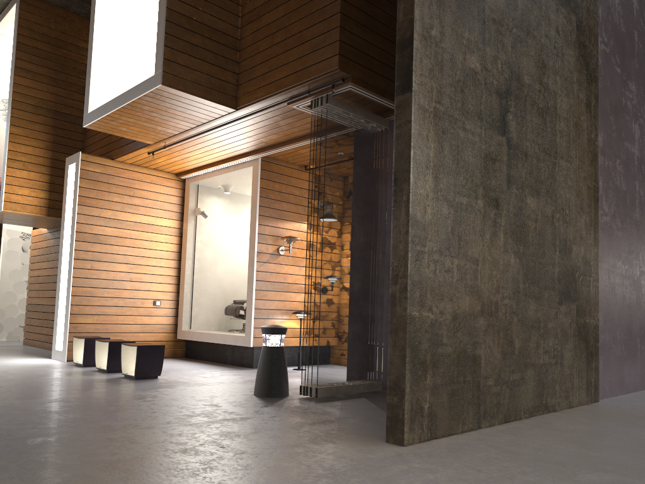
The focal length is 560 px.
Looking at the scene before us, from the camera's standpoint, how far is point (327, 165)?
5.50 meters

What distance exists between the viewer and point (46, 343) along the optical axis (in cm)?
1003

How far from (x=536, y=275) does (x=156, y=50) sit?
14.3 ft

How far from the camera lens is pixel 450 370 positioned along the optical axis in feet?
12.9

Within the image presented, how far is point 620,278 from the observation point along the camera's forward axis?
6586mm

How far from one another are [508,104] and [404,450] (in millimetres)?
2972

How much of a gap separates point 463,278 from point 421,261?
0.53 m

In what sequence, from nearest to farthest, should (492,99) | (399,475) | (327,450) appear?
(399,475) → (327,450) → (492,99)

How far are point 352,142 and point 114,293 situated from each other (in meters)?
4.77

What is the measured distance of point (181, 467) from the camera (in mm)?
2918

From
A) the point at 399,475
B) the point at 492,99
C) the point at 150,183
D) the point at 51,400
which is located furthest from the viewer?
the point at 150,183

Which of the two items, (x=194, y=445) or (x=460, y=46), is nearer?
(x=194, y=445)

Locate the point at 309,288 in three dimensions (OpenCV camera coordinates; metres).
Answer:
(-0.13, 0.19, 5.52)

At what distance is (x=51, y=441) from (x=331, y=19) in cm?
424

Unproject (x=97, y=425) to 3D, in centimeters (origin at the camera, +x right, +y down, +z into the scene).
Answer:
(-156, 108, 387)

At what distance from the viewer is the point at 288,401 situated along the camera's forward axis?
204 inches

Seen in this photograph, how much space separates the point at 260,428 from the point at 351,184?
9.14 ft

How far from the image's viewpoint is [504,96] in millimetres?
4615

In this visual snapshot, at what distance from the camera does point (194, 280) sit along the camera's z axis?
30.6ft

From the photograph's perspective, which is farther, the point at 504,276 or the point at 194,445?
the point at 504,276

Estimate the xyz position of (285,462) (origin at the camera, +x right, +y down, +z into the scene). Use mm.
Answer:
(-203, 1063, 3075)

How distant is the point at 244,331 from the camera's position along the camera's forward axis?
947cm
